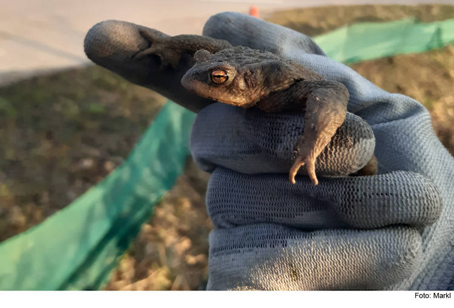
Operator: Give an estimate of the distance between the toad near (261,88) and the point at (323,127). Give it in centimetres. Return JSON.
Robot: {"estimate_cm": 2.0}
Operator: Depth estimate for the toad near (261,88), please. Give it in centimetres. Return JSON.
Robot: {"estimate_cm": 8.7}
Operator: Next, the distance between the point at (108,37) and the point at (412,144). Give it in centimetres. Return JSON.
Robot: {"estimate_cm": 10.2}
